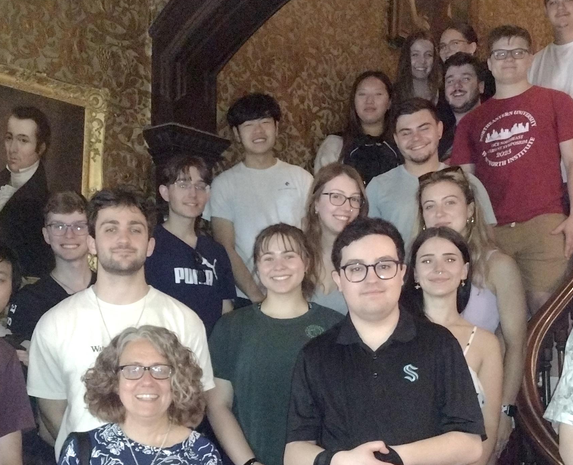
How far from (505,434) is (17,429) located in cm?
156

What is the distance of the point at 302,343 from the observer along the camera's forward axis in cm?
275

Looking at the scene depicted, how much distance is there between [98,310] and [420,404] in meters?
1.12

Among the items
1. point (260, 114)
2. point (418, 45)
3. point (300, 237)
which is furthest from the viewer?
point (418, 45)

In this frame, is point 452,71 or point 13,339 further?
point 452,71

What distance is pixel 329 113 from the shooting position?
5662 mm

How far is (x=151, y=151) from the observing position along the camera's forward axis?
4.80 metres

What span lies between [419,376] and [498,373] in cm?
55

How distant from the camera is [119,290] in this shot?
112 inches

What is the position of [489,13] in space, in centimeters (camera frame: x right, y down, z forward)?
(149, -160, 695)

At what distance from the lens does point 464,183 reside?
10.2 ft

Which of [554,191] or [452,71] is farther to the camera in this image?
[452,71]

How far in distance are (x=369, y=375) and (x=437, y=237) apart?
2.18ft

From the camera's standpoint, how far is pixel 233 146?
5.19 m

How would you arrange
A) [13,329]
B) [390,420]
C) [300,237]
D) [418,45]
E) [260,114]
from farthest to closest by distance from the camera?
[418,45] > [260,114] > [13,329] > [300,237] > [390,420]

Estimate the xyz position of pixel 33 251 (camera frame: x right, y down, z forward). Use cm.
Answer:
(-111, 8, 410)

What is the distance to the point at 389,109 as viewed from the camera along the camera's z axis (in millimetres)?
4694

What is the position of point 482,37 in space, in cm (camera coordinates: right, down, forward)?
(143, -142, 694)

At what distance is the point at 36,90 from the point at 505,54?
2.08 m

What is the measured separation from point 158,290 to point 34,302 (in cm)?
48

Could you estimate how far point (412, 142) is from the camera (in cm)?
365

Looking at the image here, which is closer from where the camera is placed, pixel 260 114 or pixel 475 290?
pixel 475 290

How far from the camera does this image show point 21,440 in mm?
2593
